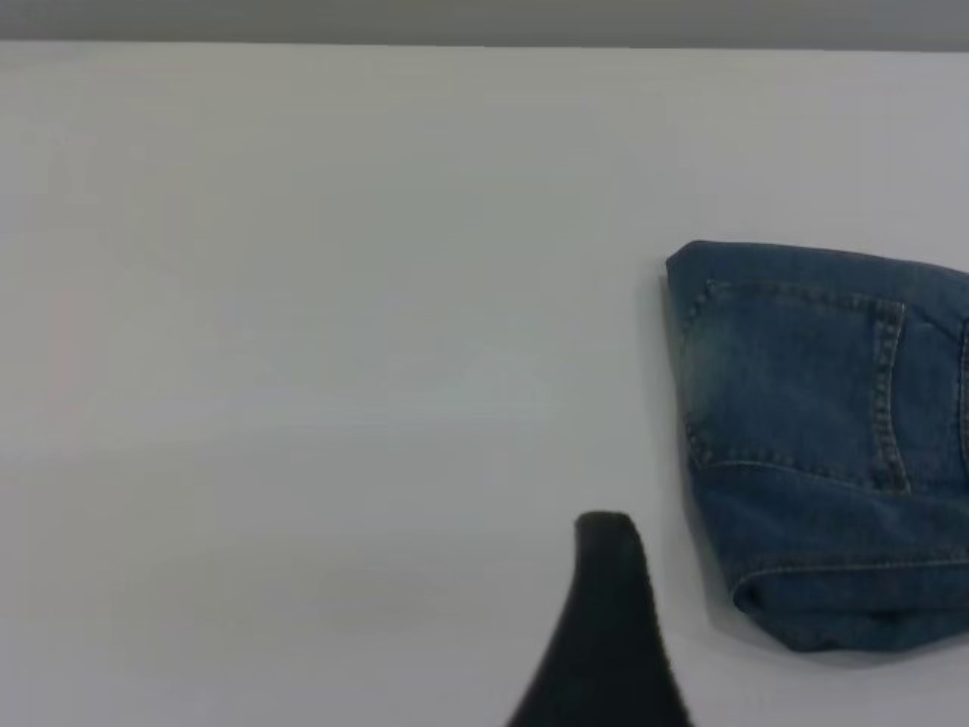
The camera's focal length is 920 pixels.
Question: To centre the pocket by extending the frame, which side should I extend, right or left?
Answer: right

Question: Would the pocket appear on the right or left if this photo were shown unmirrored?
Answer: right

